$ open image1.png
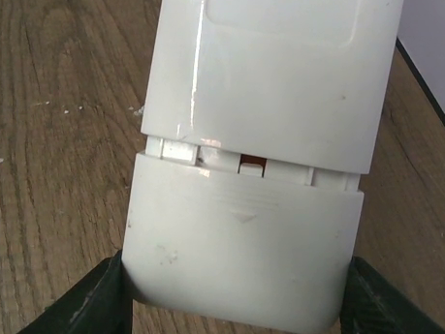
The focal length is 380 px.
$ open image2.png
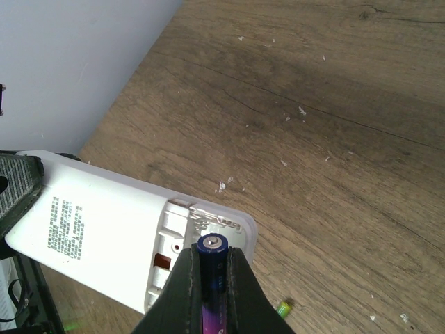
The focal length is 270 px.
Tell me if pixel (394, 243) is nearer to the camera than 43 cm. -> Yes.
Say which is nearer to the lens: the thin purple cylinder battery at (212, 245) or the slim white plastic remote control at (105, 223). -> The thin purple cylinder battery.
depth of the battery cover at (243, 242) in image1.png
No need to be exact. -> 8 cm.
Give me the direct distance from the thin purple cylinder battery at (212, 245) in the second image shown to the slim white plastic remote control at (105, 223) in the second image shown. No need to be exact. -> 5 cm.
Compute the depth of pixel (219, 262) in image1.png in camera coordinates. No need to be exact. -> 8 cm.
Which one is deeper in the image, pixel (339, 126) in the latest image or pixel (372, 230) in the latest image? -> Pixel (339, 126) in the latest image.
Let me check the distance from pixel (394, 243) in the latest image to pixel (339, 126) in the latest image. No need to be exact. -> 13 cm.
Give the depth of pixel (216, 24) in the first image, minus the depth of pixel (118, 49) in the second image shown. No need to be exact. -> -51 cm.
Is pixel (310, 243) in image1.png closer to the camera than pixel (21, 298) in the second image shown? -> Yes.
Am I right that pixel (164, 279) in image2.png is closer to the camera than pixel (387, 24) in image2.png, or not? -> Yes.
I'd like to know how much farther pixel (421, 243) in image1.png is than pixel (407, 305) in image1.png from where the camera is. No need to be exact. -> 30 cm.
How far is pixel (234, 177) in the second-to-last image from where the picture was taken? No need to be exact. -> 8 cm.
